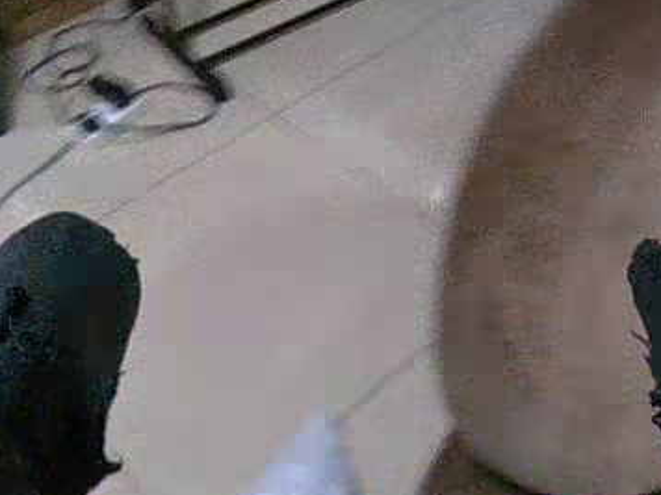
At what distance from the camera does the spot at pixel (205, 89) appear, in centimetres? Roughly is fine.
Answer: 140 centimetres
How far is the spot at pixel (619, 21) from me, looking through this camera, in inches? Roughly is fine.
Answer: 14 inches
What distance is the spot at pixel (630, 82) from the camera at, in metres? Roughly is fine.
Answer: 0.34 metres
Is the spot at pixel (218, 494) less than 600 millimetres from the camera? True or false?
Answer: False
